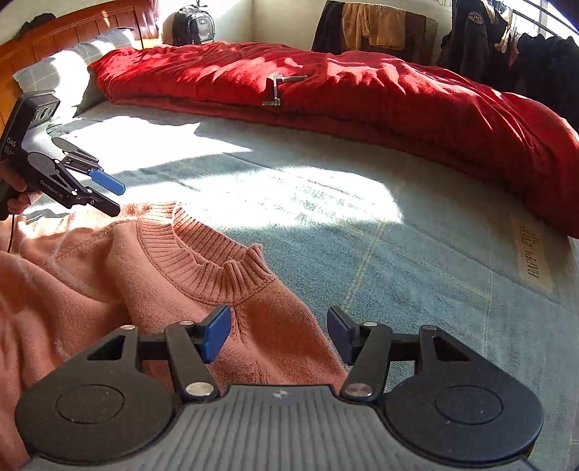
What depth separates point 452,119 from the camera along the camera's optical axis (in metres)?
0.35

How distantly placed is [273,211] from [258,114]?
317 mm

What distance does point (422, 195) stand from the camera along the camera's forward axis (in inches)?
13.71

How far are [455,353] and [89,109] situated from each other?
54.68 inches

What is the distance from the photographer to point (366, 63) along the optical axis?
1.695 ft

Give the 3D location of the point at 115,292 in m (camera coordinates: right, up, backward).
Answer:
(-0.158, -0.041, -0.221)

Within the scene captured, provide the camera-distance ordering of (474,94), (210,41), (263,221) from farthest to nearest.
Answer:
1. (210,41)
2. (474,94)
3. (263,221)

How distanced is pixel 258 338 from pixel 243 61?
71.5cm

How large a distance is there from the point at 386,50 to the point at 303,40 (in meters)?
1.00

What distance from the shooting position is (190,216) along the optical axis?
31.0 cm

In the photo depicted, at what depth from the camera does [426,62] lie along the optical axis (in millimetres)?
1104

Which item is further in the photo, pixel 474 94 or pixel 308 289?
pixel 474 94

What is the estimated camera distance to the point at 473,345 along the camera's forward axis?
20.1 centimetres

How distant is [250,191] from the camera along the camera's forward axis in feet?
1.16

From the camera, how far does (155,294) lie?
0.20 metres

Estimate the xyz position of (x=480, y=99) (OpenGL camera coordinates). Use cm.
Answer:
(37.7, 28.2, -34.2)

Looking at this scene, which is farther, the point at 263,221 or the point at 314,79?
the point at 314,79

